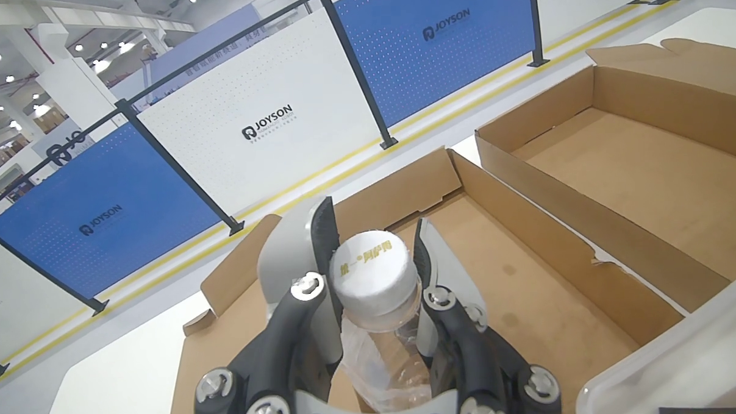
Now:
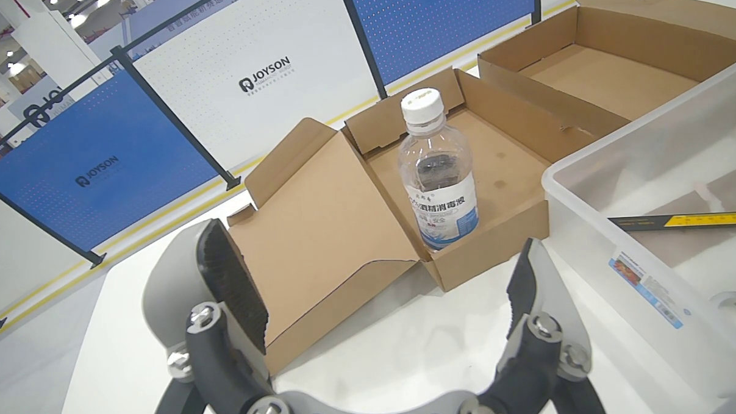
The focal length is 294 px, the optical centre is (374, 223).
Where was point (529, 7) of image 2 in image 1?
[530, 45]
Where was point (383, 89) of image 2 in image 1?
[386, 131]
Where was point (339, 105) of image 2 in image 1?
[341, 148]
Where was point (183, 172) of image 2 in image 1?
[186, 219]
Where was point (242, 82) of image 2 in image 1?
[245, 130]
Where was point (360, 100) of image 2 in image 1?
[362, 143]
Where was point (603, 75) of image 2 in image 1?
[635, 153]
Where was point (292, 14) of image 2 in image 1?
[294, 64]
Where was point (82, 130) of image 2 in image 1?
[87, 180]
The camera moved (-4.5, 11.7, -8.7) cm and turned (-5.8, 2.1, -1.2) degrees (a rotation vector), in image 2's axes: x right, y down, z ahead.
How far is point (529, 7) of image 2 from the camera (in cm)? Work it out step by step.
Match in image 1: (530, 45)
Lens distortion: too large to triangulate
Depth: about 233.7 cm
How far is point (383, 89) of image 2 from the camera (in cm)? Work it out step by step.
Match in image 1: (386, 131)
Lens distortion: small
With the camera's turn undone = (386, 131) rotated by (5.8, -2.1, 1.2) degrees = (378, 97)
Shift in y = 97 - 89 = 8 px, too small to triangulate
Depth: about 242.7 cm
